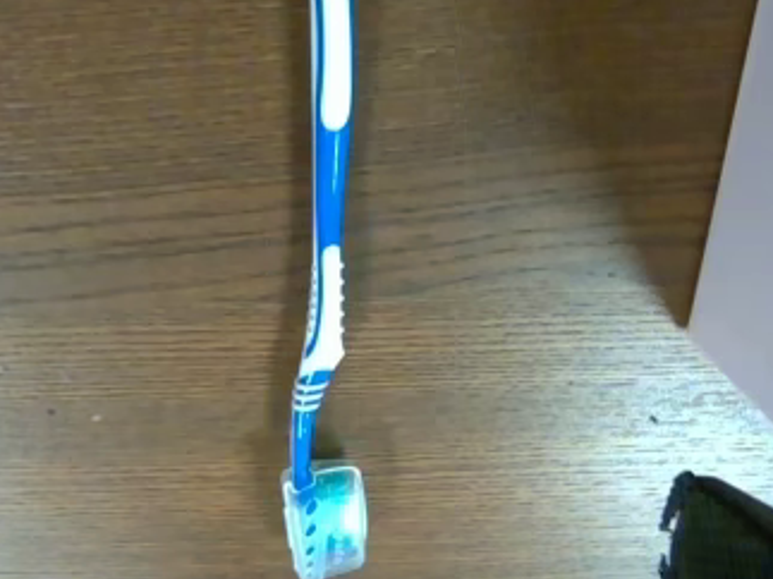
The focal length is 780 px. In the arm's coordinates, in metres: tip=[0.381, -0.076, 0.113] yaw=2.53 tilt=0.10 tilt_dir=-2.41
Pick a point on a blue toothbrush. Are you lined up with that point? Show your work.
Blue toothbrush: at (319, 484)
Going straight down, the gripper lands at: (291, 214)
Gap right in the picture: about 0.009 m
Gap up in the picture: about -0.083 m
Picture right, in the arm's axes = (cos(yaw), sin(yaw)) = (cos(2.53), sin(2.53)) = (-0.819, 0.574)
Picture up, in the arm's axes = (-sin(yaw), cos(yaw)) = (-0.574, -0.819)
Move = gap right * picture right + gap up * picture up = 0.009 * (-0.819, 0.574) + (-0.083) * (-0.574, -0.819) = (0.040, 0.073) m
New position = tip + move = (0.381, -0.076) + (0.040, 0.073) = (0.421, -0.003) m
Length of the move = sqrt(0.040^2 + 0.073^2) = 0.083 m
Lined up (within 0.02 m)? 0.083 >= 0.02, so no
